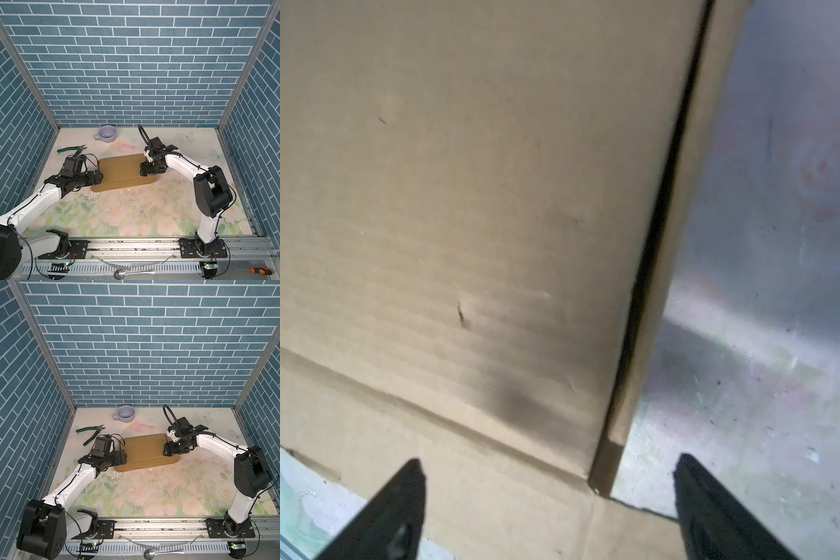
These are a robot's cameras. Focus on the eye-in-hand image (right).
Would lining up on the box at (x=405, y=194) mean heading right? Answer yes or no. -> no
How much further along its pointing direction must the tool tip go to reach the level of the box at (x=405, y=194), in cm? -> about 5.9 cm
